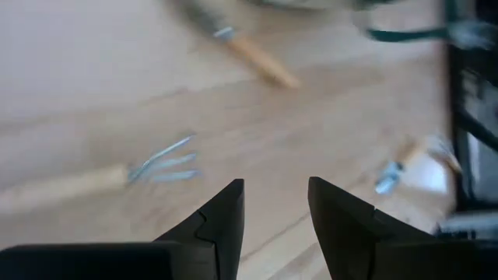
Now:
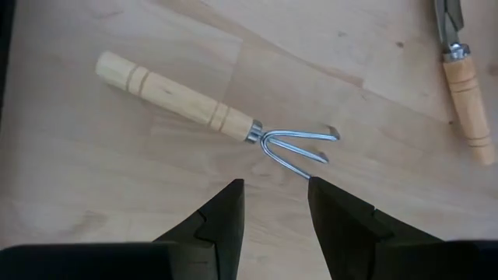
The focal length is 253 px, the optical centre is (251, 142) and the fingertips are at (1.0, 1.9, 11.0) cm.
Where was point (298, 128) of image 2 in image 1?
[162, 148]
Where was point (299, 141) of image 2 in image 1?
[170, 154]
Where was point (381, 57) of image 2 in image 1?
[184, 65]
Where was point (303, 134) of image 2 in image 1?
[169, 148]
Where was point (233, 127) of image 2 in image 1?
[111, 181]
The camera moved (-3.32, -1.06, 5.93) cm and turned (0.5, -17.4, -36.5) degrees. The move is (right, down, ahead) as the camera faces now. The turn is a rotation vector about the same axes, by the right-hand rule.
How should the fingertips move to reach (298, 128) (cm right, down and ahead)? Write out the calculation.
Match in image 1: (162, 148)
Lens distortion: small
Corrected for the turn = (162, 148) rotated by (-0.5, 17.4, 36.5) degrees = (250, 122)
Parallax in x = 250 - 298 = -48 px
Pixels from centre = 250 - 251 = -1 px
Depth = (focal length * move right - pixels from centre * move ahead) / parallax = (253 * (-3.32) - (-1) * 5.93) / (-48) = (-839.96 - (-5.93)) / (-48) = -834.03 / (-48) = 17.4 cm
Right of the camera = (x - centre x) * depth / focal length = (298 - 251) * 17.4 / 253 = 3.2 cm
Down from the camera = (y - centre y) * depth / focal length = (128 - 142) * 17.4 / 253 = -1.0 cm
Offset = (right, down, depth) - fingertips = (3.2, -1.0, 17.4) - (1.0, 1.9, 11.0) = (2.2, -2.9, 6.4) cm
Between the fingers? no
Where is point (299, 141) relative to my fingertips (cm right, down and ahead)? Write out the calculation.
Match in image 1: (170, 154)
Lens distortion: small
Corrected for the turn = (170, 154) rotated by (-0.5, 17.4, 36.5) degrees = (252, 130)
Parallax in x = 252 - 299 = -47 px
Pixels from centre = 252 - 251 = 1 px
Depth = (focal length * move right - pixels from centre * move ahead) / parallax = (253 * (-3.32) - 1 * 5.93) / (-47) = (-839.96 - 5.93) / (-47) = -845.89 / (-47) = 18.0 cm
Right of the camera = (x - centre x) * depth / focal length = (299 - 251) * 18.0 / 253 = 3.4 cm
Down from the camera = (y - centre y) * depth / focal length = (141 - 142) * 18.0 / 253 = -0.1 cm
Offset = (right, down, depth) - fingertips = (3.4, -0.1, 18.0) - (1.0, 1.9, 11.0) = (2.4, -2.0, 7.0) cm
Between the fingers? no
